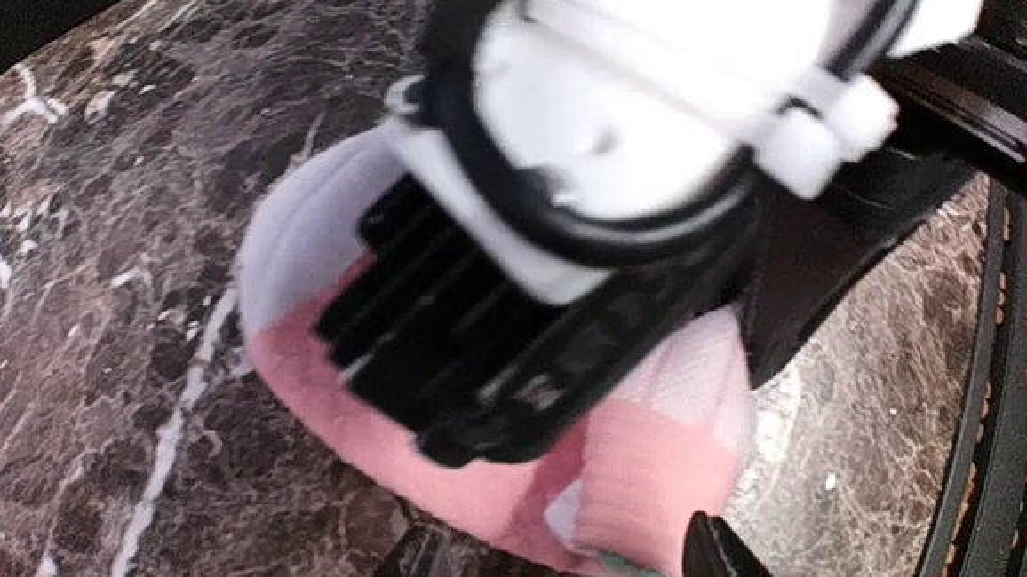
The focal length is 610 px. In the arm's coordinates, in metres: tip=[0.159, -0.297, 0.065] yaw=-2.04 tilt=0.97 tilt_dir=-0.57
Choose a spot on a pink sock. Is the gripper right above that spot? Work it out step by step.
Pink sock: pixel (606, 506)
Where the gripper would land: (537, 549)
Error right in the image ≈ 0.012 m
Error up in the image ≈ 0.008 m
Image right, in the arm's axes = (cos(yaw), sin(yaw)) = (cos(-2.04), sin(-2.04)) = (-0.452, -0.892)
Image up, in the arm's axes = (-sin(yaw), cos(yaw)) = (0.892, -0.452)
Move = error right × image right + error up × image up = 0.012 × (-0.452, -0.892) + 0.008 × (0.892, -0.452) = (0.002, -0.014) m
New position = tip + move = (0.159, -0.297) + (0.002, -0.014) = (0.161, -0.311) m
Distance to move = √(0.002² + (-0.014)²) = 0.014 m
Lined up (within 0.02 m)? 0.014 < 0.02, so yes
